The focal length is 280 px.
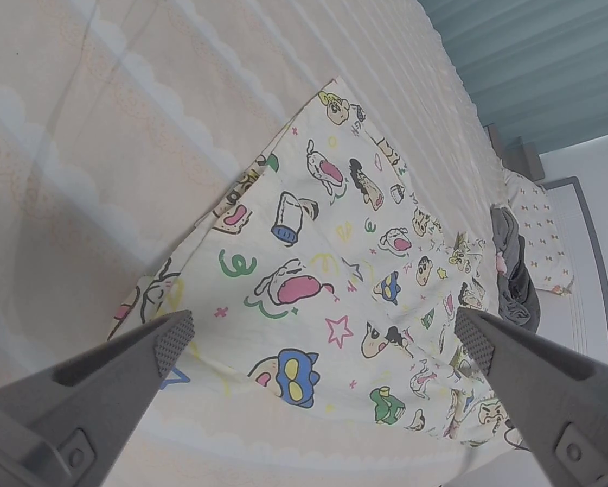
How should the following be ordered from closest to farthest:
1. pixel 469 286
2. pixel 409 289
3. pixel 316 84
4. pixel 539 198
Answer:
pixel 316 84, pixel 409 289, pixel 469 286, pixel 539 198

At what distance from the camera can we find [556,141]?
140.1cm

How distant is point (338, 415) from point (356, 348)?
0.184 feet

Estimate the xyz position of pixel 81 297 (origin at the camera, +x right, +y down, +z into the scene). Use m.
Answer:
(-0.107, 0.031, 0.118)

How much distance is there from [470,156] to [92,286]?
93.3 cm

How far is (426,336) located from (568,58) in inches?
67.55

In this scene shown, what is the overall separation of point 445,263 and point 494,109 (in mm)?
1548

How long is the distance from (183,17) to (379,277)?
293mm

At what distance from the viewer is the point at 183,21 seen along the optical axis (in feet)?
0.531

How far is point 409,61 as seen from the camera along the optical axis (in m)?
0.521

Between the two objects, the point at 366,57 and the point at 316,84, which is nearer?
the point at 316,84

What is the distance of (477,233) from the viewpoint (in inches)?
25.42

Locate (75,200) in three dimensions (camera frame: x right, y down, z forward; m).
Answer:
(-0.115, -0.016, 0.119)

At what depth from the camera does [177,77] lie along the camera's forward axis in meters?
0.160

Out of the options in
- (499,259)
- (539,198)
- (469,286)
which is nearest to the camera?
(469,286)

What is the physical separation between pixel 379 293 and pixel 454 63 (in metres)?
1.522

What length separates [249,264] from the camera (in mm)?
169

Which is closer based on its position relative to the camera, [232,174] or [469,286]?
[232,174]

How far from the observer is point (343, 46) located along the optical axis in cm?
32.0

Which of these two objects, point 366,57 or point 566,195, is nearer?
point 366,57

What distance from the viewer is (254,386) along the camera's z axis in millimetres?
176

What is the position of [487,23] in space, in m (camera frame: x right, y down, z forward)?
(0.910, -1.032, 0.930)

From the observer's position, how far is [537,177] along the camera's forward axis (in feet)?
4.570
